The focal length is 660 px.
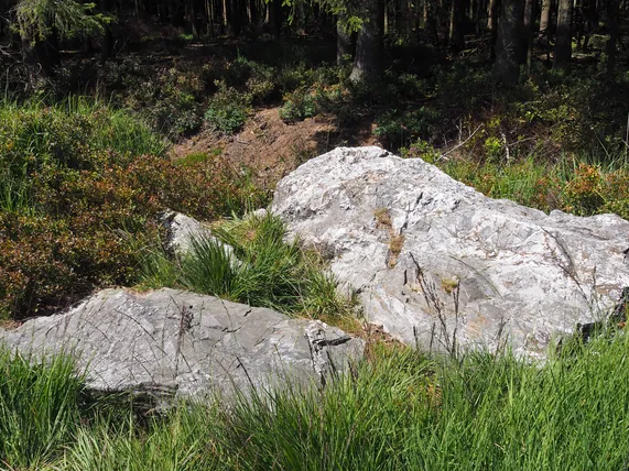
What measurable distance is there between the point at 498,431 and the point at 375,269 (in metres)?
2.42

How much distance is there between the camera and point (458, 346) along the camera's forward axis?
3.51 metres

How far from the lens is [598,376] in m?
2.93

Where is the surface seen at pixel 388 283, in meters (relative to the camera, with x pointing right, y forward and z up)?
(0.53, 4.82, -0.35)

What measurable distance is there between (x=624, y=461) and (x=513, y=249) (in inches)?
95.1

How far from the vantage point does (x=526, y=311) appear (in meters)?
4.23

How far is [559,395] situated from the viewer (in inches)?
111

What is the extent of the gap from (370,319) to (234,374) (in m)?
1.22

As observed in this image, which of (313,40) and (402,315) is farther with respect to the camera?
(313,40)

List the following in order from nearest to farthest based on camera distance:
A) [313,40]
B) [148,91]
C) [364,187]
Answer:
[364,187] → [148,91] → [313,40]

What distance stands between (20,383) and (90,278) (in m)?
1.87

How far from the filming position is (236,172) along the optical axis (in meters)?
8.00

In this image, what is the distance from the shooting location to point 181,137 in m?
13.9

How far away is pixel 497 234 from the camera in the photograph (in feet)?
15.7

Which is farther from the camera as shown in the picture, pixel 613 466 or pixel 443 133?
pixel 443 133

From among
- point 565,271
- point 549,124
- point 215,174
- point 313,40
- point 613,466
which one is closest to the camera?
point 613,466

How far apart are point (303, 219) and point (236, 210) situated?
3.67 feet

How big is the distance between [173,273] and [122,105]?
30.6ft

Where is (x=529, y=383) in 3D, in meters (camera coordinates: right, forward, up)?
(0.98, 3.02, -0.67)

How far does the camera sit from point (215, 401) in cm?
326

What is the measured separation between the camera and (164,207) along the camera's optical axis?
6.19 m

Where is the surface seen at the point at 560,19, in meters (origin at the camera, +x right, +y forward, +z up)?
(5.26, 14.52, 4.63)

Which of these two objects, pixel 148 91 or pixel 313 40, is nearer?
pixel 148 91
